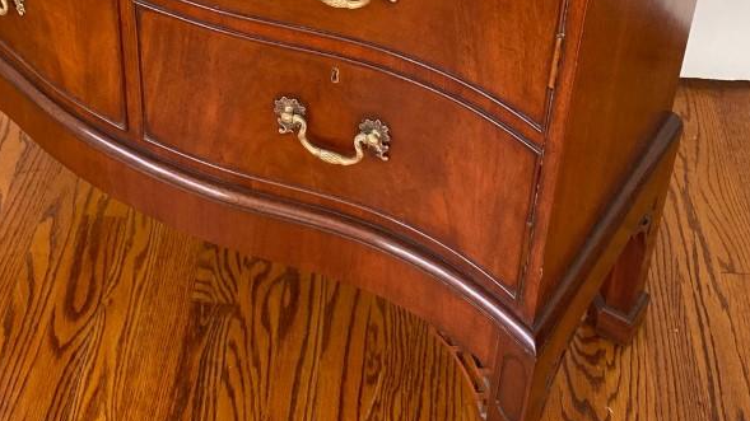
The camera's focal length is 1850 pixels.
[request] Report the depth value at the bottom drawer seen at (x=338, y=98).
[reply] I'd estimate 1.94m.
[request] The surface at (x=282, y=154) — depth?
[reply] 2.02m or so.
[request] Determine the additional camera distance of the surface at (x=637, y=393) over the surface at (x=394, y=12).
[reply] That's about 0.43m.
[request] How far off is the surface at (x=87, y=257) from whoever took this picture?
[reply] Somewhere near 2.48m.
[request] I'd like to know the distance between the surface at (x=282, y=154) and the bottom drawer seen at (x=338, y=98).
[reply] It's about 0.12m.
